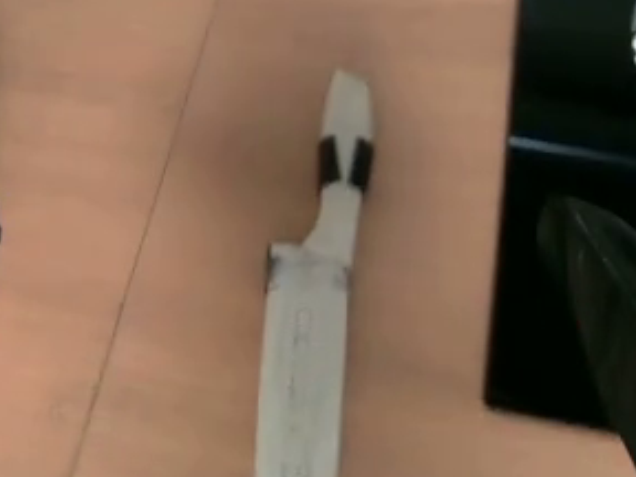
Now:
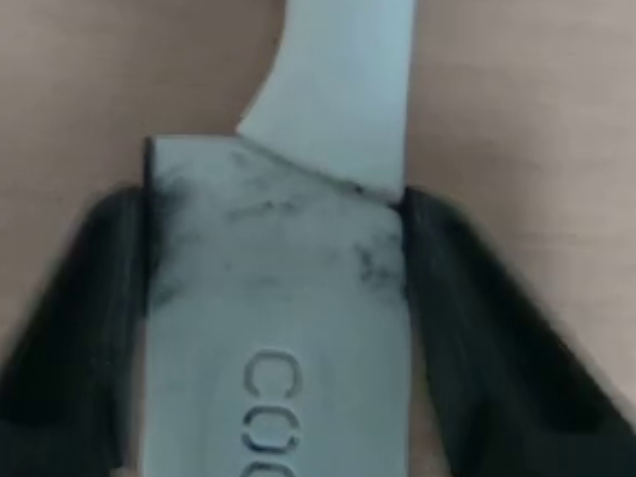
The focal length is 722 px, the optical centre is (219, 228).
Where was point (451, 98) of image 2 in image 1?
[395, 242]
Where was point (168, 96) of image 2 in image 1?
[294, 234]
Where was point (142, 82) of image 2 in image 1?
[285, 229]
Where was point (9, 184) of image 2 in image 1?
[236, 259]
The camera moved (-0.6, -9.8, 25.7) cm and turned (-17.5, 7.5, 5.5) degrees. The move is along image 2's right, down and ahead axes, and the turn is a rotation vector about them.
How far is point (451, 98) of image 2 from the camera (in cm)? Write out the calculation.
In image 1: (395, 242)
Lens distortion: small
Corrected for the turn = (395, 242) rotated by (17.5, -7.5, -5.5) degrees = (292, 5)
Parallax in x = 292 − 451 = -159 px
Pixels from centre = 292 − 219 = 73 px
Depth = (focal length × move right − pixels from centre × move ahead) / parallax = (722 × (-0.6) − 73 × 25.7) / (-159) = (-433.2 − 1876.1) / (-159) = -2309.3 / (-159) = 14.5 cm
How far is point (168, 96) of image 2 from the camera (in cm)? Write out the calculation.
In image 1: (294, 234)
Lens distortion: small
Corrected for the turn = (294, 234) rotated by (17.5, -7.5, -5.5) degrees = (189, 4)
Parallax in y = 4 − 96 = -92 px
Pixels from centre = 4 − 228 = -224 px
Depth = (focal length × move down − pixels from centre × move ahead) / parallax = (722 × (-9.8) − (-224) × 25.7) / (-92) = (-7075.6 − (-5756.8)) / (-92) = -1318.8 / (-92) = 14.3 cm
